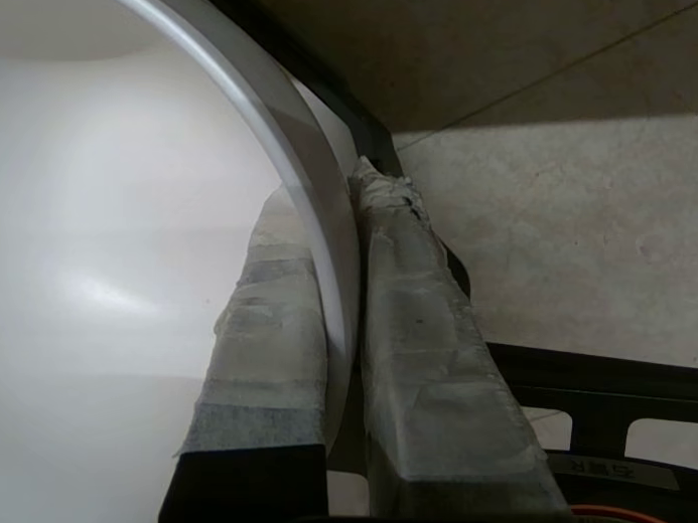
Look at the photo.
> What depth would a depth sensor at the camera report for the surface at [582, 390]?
The estimated depth of the surface at [582, 390] from the camera is 0.221 metres.
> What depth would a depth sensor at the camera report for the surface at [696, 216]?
The estimated depth of the surface at [696, 216] from the camera is 0.630 metres.
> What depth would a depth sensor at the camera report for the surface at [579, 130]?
The estimated depth of the surface at [579, 130] from the camera is 0.618 metres.
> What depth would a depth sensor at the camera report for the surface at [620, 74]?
The estimated depth of the surface at [620, 74] from the camera is 0.594 metres.
